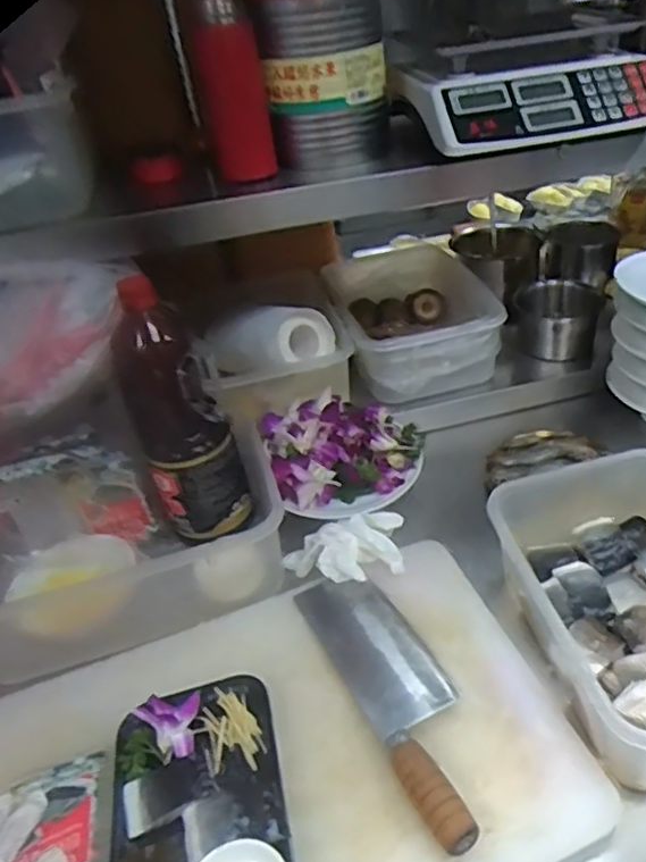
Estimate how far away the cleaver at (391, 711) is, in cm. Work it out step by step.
Edge pixels: (323, 579), (476, 843)
Actual size ~ 27.7 cm
Size in pixels = sqrt((476 - 323)**2 + (843 - 579)**2) = 305 px
Focal length ~ 690 px
Depth = focal length * actual size / size in pixels = 690 * 27.7 / 305 = 62.7 cm
